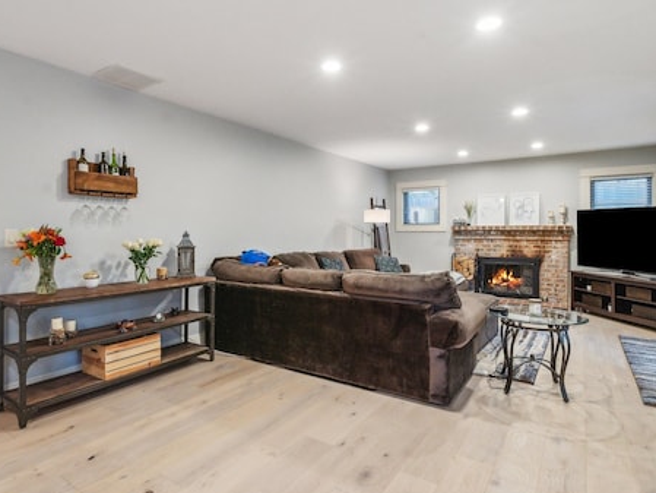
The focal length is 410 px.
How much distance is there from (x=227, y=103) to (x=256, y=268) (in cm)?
172

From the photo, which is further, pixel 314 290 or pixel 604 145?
pixel 604 145

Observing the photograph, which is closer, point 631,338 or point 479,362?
point 479,362

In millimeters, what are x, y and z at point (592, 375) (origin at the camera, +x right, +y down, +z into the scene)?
(2309, 1122, 3727)

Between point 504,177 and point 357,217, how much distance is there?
2737 millimetres

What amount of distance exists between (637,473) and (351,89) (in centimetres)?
335

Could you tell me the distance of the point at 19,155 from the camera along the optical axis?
2923 mm

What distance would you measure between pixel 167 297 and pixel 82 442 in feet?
5.66

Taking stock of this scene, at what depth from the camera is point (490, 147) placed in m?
6.29

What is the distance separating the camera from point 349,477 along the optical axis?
2.15 meters

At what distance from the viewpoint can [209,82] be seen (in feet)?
11.5

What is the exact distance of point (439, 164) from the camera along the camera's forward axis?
7952 mm

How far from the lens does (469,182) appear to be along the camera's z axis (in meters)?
7.79

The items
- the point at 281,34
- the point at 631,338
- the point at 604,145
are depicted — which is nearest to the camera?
the point at 281,34

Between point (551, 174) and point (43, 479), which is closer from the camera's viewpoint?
point (43, 479)

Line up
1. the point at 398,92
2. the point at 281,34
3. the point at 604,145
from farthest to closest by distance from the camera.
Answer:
1. the point at 604,145
2. the point at 398,92
3. the point at 281,34

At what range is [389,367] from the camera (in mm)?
3197

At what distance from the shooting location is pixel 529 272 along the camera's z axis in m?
7.24

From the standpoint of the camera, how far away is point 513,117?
4.71 meters

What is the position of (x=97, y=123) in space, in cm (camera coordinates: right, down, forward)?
(-203, -108, 342)

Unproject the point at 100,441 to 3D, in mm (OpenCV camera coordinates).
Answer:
(-1392, 1177, 2435)

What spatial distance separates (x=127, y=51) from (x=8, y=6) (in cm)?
75

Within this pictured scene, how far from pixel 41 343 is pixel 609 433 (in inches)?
153
